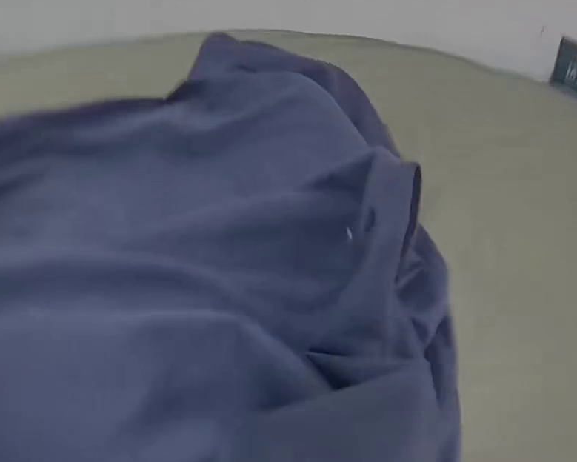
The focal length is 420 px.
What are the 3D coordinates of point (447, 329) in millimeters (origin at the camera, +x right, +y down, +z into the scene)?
(63, 36, 155)

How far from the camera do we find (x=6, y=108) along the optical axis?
42.7cm

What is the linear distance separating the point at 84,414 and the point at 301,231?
0.121m

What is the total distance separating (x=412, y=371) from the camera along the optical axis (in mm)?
127

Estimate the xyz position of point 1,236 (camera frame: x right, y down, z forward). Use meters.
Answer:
(-0.147, -0.007, 0.189)

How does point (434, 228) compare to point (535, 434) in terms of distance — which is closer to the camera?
point (535, 434)

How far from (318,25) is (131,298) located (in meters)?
0.913

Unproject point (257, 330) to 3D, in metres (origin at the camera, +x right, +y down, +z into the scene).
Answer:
(-0.011, 0.033, 0.139)

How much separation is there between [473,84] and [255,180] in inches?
18.54

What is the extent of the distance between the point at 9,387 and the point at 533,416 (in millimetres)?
189

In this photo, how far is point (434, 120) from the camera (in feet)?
1.237

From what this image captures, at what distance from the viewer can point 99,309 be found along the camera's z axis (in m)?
0.145

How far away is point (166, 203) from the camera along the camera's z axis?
0.216m

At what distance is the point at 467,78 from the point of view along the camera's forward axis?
601 millimetres

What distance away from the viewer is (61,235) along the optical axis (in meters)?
0.190

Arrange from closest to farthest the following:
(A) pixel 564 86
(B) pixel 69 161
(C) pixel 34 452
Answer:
(C) pixel 34 452 → (B) pixel 69 161 → (A) pixel 564 86

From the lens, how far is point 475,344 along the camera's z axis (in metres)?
0.157

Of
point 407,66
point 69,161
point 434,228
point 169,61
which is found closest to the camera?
point 434,228

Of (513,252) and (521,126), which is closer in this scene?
(513,252)

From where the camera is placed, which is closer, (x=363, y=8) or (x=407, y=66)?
(x=407, y=66)

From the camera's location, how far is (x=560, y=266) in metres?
0.208

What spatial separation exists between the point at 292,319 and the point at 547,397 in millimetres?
107

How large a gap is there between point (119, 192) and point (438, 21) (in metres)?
0.885
